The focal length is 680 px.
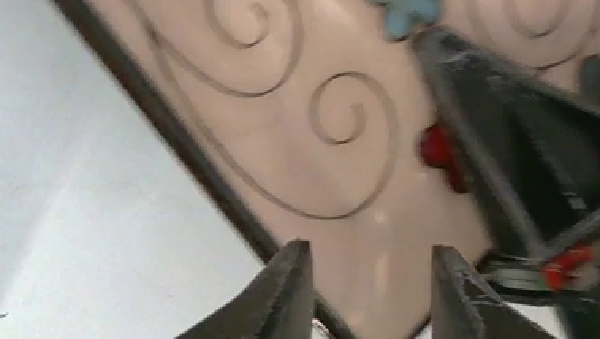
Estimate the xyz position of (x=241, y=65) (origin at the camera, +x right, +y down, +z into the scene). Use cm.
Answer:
(-1.6, -2.9, 19.3)

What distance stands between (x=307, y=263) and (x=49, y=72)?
11.7 centimetres

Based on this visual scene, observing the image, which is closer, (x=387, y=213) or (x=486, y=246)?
(x=387, y=213)

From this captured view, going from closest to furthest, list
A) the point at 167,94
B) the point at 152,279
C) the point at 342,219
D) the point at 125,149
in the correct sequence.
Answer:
the point at 167,94 < the point at 342,219 < the point at 125,149 < the point at 152,279

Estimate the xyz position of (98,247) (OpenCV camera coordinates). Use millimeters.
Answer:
(-66, 26, 237)

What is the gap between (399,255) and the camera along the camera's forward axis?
0.21m

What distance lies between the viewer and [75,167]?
22.3 centimetres

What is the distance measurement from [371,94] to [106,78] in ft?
0.27

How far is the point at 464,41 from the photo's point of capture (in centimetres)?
21.9

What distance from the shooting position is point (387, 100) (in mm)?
216

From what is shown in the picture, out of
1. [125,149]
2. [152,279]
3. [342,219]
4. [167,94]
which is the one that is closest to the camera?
[167,94]

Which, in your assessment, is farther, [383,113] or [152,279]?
[152,279]

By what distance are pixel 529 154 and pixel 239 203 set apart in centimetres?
9.6

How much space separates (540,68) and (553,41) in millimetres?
13

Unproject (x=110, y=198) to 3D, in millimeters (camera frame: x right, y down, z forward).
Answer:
(-62, 10, 233)

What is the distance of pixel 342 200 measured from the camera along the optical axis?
207mm

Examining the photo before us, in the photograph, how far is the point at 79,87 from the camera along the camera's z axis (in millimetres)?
216

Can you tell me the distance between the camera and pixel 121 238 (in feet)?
0.78

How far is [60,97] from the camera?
0.703 feet

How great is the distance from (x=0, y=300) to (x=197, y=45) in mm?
108

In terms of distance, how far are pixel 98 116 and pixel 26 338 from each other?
7.9 centimetres

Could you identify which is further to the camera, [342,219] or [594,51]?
[594,51]

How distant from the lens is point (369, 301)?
0.681 ft
